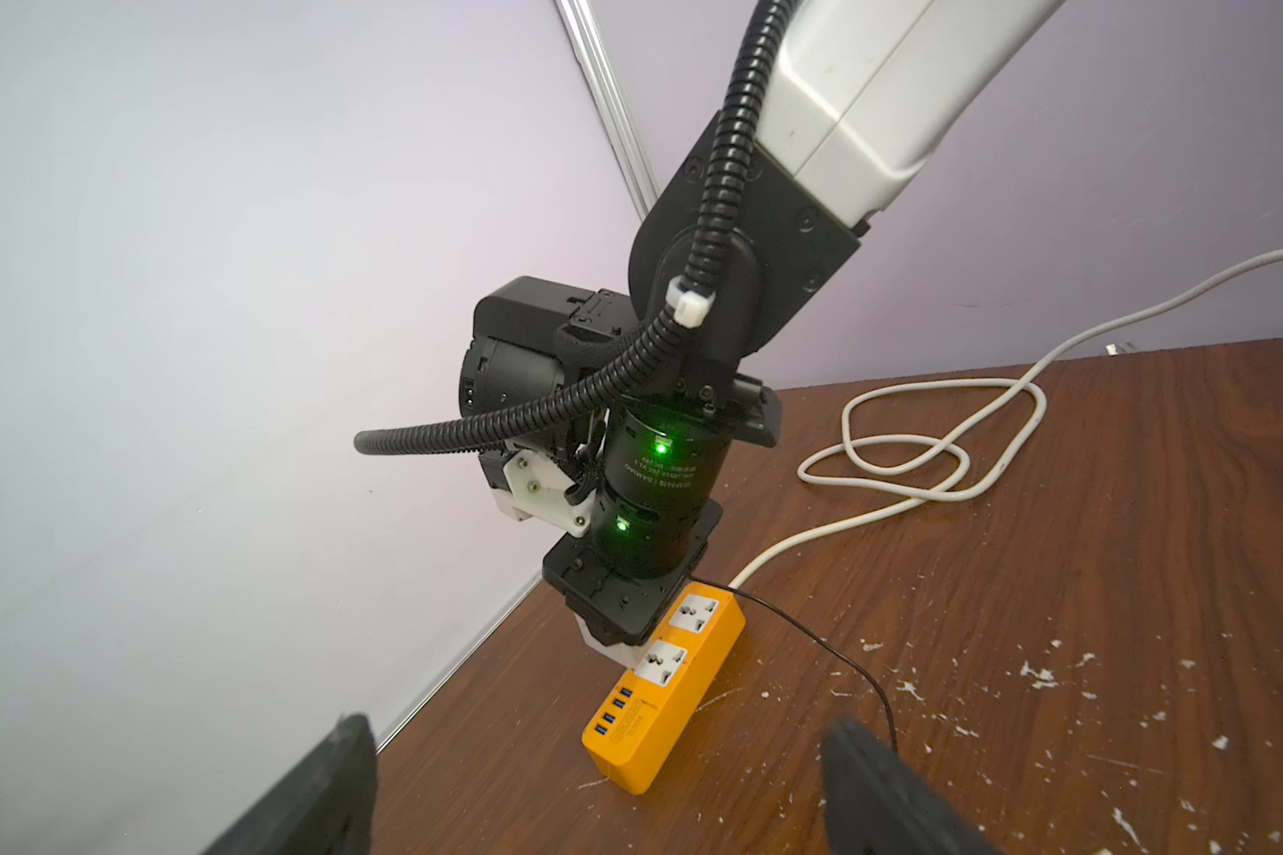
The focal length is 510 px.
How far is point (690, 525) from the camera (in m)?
0.25
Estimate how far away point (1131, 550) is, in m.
0.33
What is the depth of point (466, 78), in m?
0.59
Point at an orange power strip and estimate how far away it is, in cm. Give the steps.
Position in the image: (652, 730)
Edge pixels: (606, 775), (722, 589)
Size in the image = √((722 - 606)² + (775 - 589)²) = 219 px
True size ≈ 15.8 cm
Depth = focal length · true size / size in the image = 510 · 15.8 / 219 = 36.8 cm
